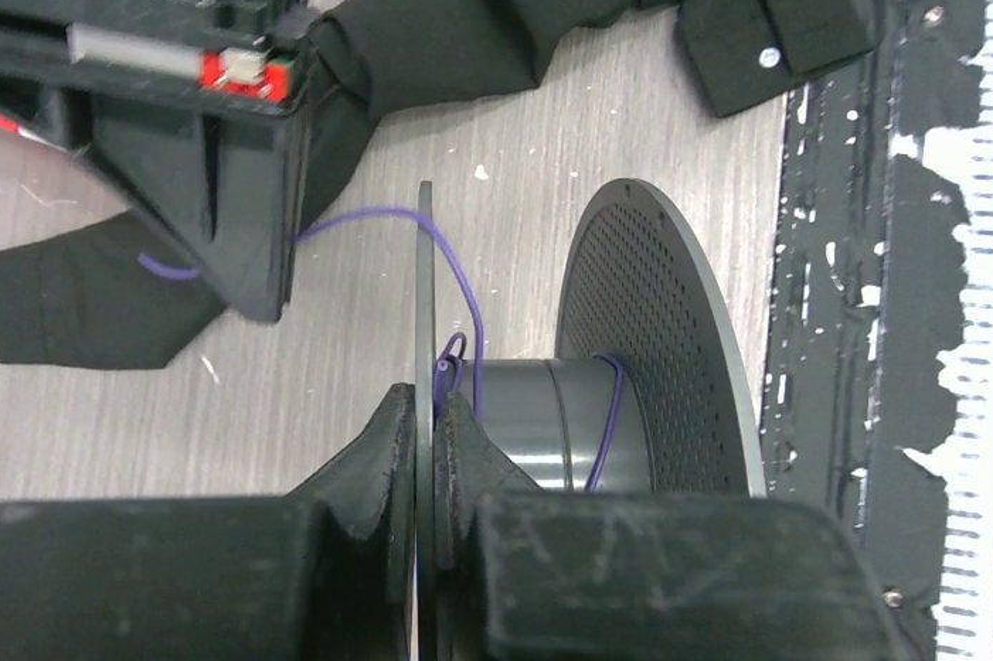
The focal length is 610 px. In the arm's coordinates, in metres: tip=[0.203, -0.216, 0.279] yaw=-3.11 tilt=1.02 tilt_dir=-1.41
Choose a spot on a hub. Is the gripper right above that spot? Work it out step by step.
Hub: at (541, 425)
Where the gripper would land: (513, 406)
Offset right in the image ≈ 0.027 m
Offset up in the image ≈ -0.007 m
Image right, in the arm's axes = (cos(yaw), sin(yaw)) = (cos(-3.11), sin(-3.11)) = (-1.000, -0.032)
Image up, in the arm's axes = (-sin(yaw), cos(yaw)) = (0.032, -1.000)
Move = offset right * image right + offset up * image up = 0.027 * (-1.000, -0.032) + (-0.007) * (0.032, -1.000) = (-0.027, 0.006) m
Target = tip + move = (0.203, -0.216) + (-0.027, 0.006) = (0.176, -0.210) m
Distance to move = sqrt((-0.027)^2 + 0.006^2) = 0.028 m
Lined up (within 0.02 m)? 0.028 >= 0.02, so no
